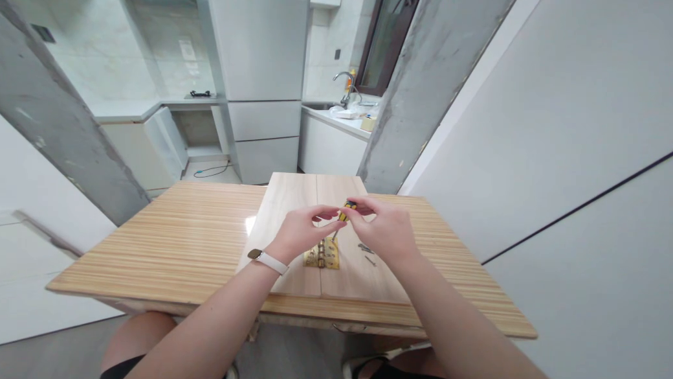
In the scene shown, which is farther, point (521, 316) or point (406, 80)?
point (406, 80)

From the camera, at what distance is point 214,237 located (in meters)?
0.423

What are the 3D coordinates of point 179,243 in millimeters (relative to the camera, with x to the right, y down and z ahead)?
(-363, 167, 395)

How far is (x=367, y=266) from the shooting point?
0.428 meters

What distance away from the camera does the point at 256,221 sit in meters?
0.490

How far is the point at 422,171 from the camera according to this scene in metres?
0.784

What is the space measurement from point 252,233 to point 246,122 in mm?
1304

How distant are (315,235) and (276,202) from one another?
28.7 centimetres

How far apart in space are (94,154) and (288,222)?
0.561 m

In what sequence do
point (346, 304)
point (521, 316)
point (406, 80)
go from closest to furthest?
point (346, 304) < point (521, 316) < point (406, 80)

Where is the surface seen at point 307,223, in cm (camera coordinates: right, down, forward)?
(-5.1, 7.8, 33.6)

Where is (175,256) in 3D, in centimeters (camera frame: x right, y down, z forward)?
(-35.0, 19.4, 36.7)

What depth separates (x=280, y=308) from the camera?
12.98 inches

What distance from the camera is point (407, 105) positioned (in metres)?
0.734

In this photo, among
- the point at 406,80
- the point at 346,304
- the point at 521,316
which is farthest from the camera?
the point at 406,80

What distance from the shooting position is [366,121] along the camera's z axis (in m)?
1.114

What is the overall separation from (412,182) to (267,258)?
0.669 meters

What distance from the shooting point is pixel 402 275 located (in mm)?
277

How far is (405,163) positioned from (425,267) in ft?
1.946

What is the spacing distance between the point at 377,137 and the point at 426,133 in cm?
21.0

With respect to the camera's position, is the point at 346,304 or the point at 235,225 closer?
the point at 346,304

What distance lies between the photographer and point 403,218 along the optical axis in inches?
11.99
